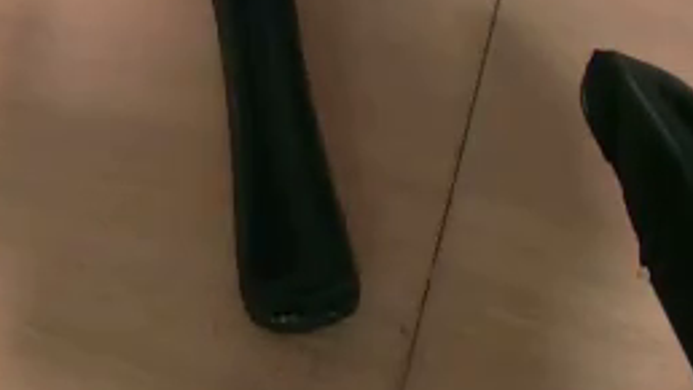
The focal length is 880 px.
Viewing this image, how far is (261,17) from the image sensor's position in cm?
18.7

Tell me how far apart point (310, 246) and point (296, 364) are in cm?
2.7

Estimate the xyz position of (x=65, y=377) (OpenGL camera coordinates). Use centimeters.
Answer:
(-5.8, -3.8, -18.0)

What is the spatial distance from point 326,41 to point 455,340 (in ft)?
0.234

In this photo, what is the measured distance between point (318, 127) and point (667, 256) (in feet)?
0.301

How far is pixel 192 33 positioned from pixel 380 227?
62mm

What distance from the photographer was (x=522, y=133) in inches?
8.03

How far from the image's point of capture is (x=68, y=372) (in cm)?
18.0

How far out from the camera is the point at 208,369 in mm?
184

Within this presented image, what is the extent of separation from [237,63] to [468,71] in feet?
0.180

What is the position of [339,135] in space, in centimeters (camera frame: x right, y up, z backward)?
(-0.2, 1.3, -20.0)

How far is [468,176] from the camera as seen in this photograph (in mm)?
201

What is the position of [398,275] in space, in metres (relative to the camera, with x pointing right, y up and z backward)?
(0.010, -0.017, -0.195)

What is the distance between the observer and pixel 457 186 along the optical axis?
0.200 m

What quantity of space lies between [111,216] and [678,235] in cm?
12.2

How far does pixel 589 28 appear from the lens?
213 millimetres

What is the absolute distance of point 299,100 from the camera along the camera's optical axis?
0.186m

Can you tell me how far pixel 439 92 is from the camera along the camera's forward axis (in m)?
0.205
